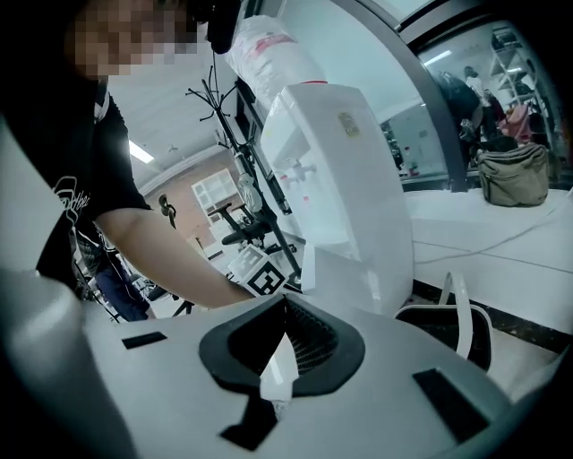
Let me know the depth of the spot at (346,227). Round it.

29 centimetres

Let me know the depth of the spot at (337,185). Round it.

26 centimetres

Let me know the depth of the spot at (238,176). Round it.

345 centimetres

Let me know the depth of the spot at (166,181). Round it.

290 centimetres

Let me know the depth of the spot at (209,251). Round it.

326 centimetres

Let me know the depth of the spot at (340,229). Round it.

36 centimetres

